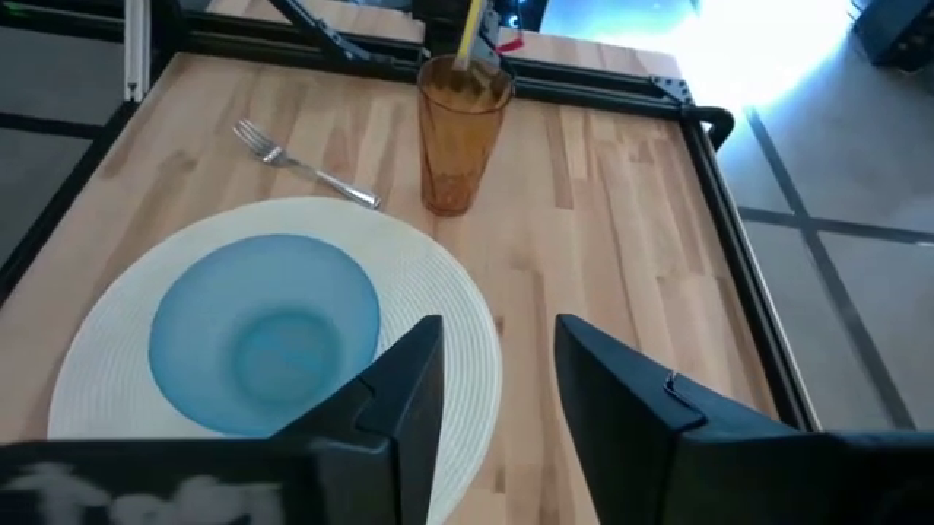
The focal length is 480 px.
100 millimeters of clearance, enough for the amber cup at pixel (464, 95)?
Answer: Yes
